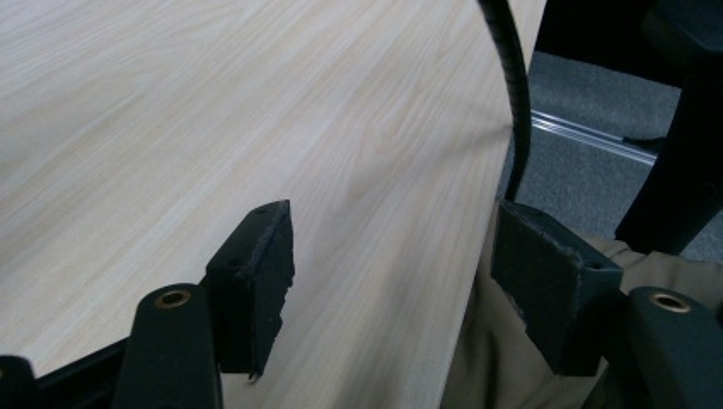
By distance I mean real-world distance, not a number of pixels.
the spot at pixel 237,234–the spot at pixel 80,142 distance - 0.180 m
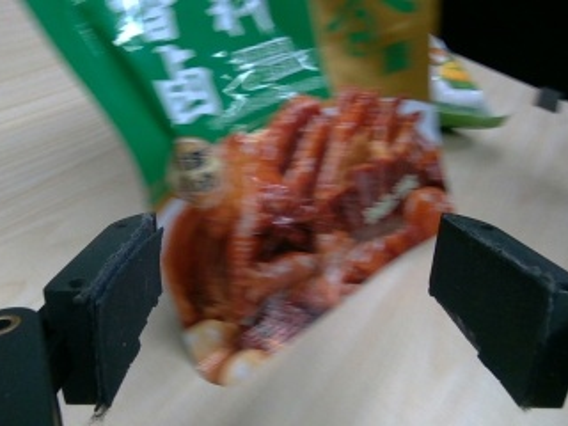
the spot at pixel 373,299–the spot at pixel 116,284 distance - 0.153 m
